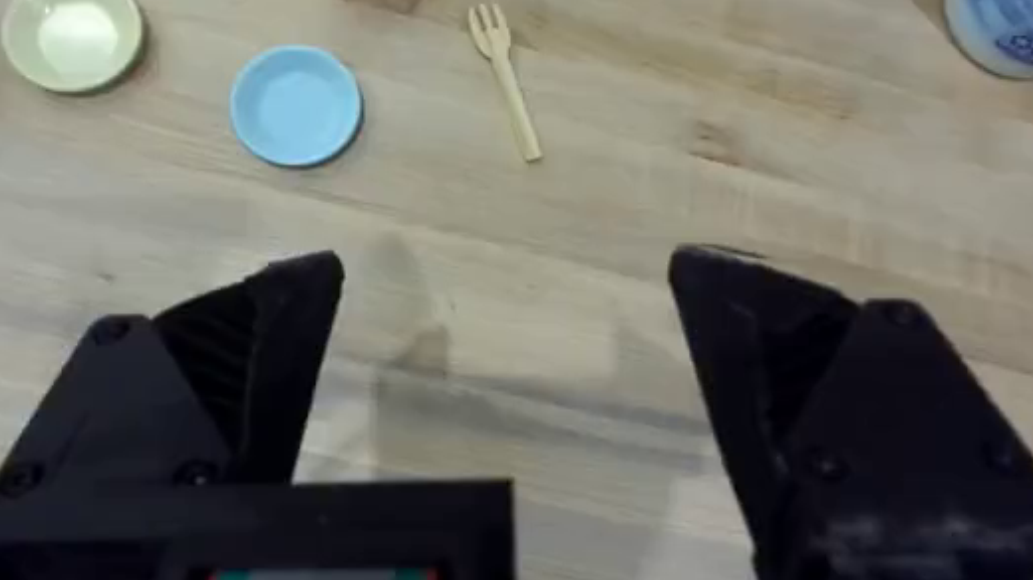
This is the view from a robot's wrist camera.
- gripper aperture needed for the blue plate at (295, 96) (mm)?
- 78 millimeters.
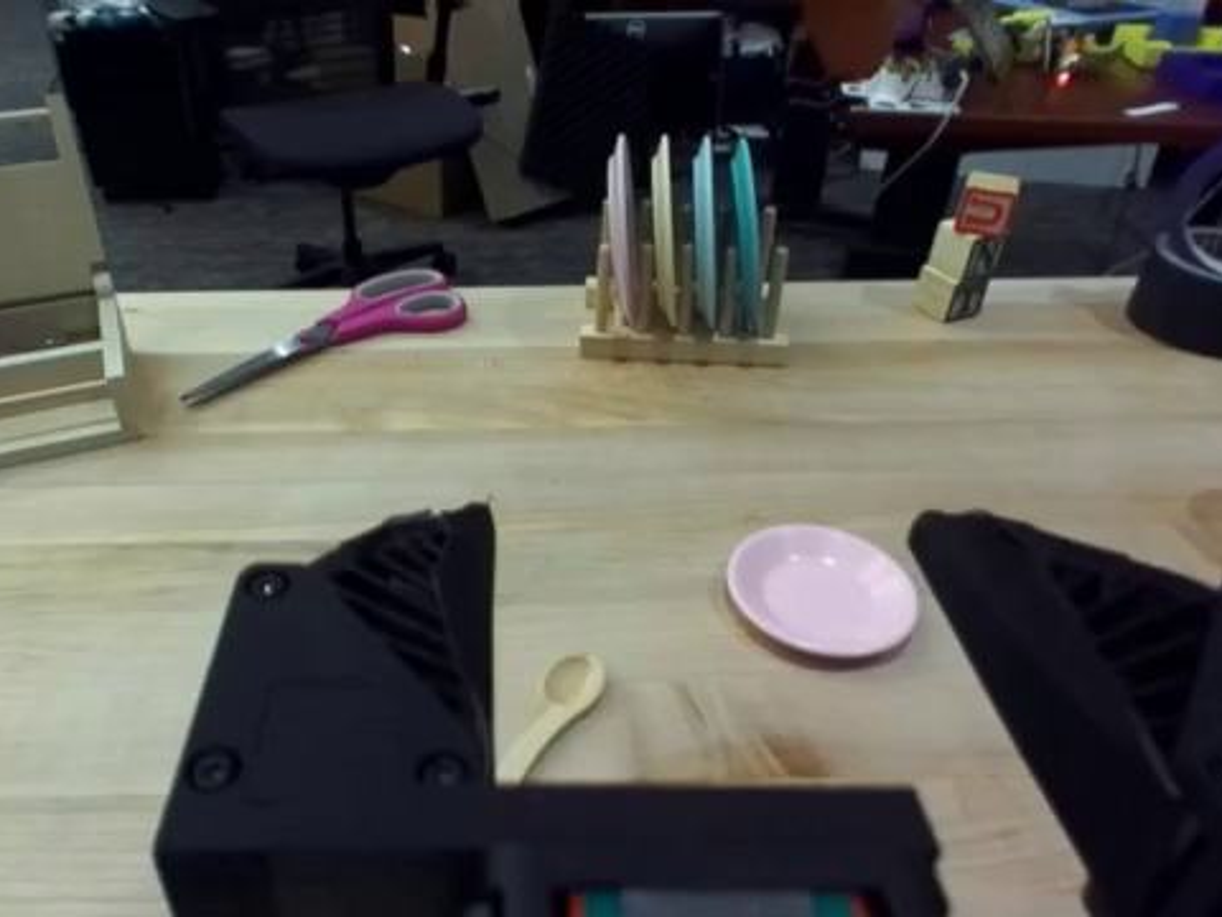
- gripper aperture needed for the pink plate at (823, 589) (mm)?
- 78 millimeters.
